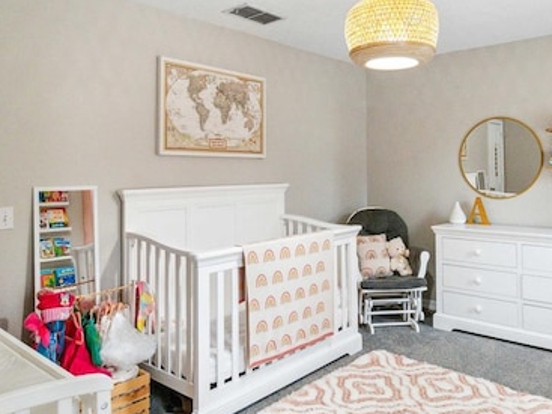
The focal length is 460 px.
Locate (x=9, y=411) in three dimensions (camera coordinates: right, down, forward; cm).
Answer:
(-68, 53, 123)

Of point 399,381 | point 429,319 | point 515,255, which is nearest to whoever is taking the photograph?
point 399,381

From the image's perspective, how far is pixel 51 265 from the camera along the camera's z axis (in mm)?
2698

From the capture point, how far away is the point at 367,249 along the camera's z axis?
156 inches

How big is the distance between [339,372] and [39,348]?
172 cm

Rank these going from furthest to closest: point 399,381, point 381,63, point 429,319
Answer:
point 429,319, point 399,381, point 381,63

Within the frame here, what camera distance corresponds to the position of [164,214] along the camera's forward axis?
3.17m

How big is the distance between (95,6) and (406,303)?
3159mm

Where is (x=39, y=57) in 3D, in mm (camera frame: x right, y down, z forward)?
(-1280, -812, 2671)

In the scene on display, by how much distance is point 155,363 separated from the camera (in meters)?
2.73

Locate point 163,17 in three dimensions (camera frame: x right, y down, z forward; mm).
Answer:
(-738, -1261, 3190)

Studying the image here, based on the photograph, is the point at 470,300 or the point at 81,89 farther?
the point at 470,300

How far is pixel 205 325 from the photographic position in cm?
239

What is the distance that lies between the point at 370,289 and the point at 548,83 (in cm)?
220

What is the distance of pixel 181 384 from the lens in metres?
2.50

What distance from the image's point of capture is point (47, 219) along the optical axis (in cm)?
271

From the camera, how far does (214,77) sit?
3456 millimetres

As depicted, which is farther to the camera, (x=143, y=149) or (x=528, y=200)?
(x=528, y=200)

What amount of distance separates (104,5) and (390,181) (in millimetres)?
2930

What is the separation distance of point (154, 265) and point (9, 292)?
29.2 inches

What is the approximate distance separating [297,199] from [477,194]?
1.62 metres

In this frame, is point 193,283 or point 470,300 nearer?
point 193,283

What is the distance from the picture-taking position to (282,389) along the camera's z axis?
9.11ft
